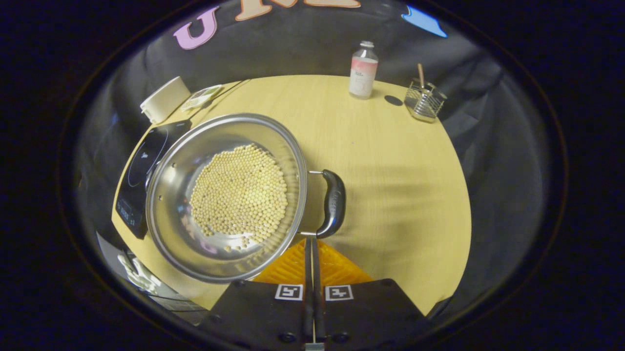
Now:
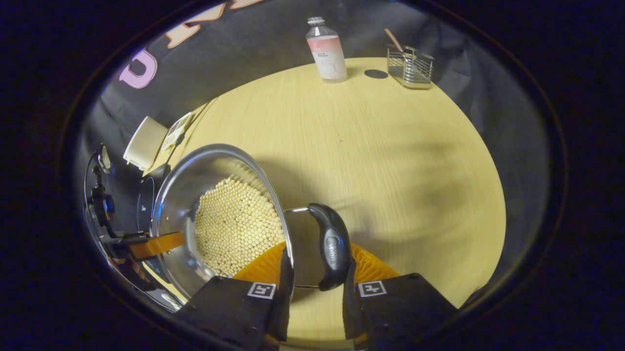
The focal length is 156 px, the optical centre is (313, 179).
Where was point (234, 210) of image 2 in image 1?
[245, 172]
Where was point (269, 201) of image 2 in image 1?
[281, 170]
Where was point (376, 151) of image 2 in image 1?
[376, 158]
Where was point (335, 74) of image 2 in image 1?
[361, 92]
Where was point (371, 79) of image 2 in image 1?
[388, 103]
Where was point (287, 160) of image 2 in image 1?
[306, 146]
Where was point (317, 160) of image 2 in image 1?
[330, 152]
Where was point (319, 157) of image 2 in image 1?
[332, 150]
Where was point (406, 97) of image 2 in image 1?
[411, 126]
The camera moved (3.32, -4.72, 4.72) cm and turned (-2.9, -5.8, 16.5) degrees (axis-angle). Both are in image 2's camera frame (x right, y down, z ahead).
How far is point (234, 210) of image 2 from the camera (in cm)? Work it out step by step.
Match in image 1: (245, 172)
Lens distortion: too large to triangulate
Estimated depth ~ 20.4 cm
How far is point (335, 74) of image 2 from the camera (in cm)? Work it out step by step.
Match in image 1: (361, 92)
Lens distortion: too large to triangulate
Estimated depth ~ 25.8 cm
